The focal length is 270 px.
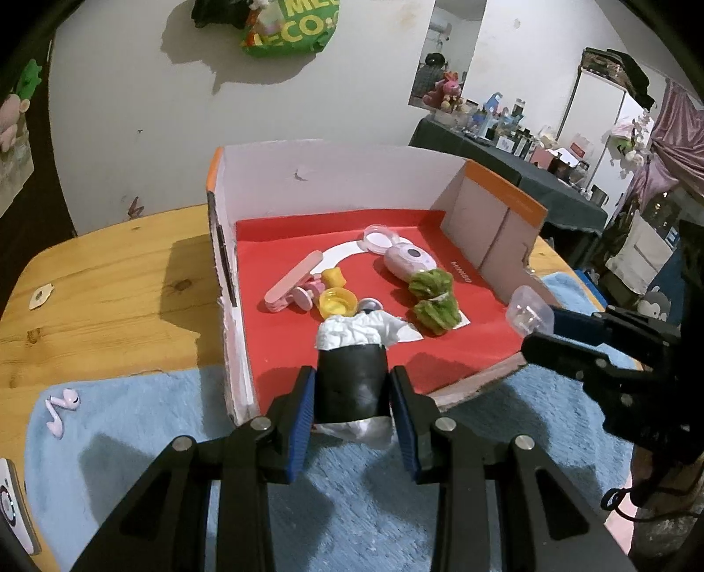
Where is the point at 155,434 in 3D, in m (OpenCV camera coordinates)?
(-0.131, 0.086, 0.129)

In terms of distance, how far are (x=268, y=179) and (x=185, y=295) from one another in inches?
5.27

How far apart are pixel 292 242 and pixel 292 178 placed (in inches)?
2.71

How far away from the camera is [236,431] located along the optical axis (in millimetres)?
73

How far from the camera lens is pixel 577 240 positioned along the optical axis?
1296mm

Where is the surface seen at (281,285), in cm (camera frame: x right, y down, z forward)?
(-5.7, -1.6, 21.0)

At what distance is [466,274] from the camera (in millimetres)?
287

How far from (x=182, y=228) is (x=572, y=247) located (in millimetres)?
2013

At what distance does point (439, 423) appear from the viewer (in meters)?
0.077

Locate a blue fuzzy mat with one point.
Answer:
(132, 440)

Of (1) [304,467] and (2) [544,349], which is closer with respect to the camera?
(2) [544,349]

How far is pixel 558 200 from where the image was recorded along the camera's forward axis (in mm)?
831

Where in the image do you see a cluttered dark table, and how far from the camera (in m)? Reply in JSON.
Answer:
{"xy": [506, 141], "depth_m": 1.003}

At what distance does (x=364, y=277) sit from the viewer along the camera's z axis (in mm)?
259

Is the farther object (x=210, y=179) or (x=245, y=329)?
(x=245, y=329)

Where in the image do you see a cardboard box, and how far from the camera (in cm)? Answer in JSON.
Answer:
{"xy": [335, 176], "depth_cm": 25.1}

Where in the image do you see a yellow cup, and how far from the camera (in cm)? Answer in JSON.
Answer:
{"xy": [337, 302], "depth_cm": 21.9}

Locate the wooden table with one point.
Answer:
(110, 282)

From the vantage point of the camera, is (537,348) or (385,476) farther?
(385,476)

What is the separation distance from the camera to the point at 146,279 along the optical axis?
0.220m

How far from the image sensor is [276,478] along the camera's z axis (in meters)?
0.066

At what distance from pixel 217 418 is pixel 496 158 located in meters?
1.061

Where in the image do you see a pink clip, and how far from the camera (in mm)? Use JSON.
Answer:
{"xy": [293, 282], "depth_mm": 210}
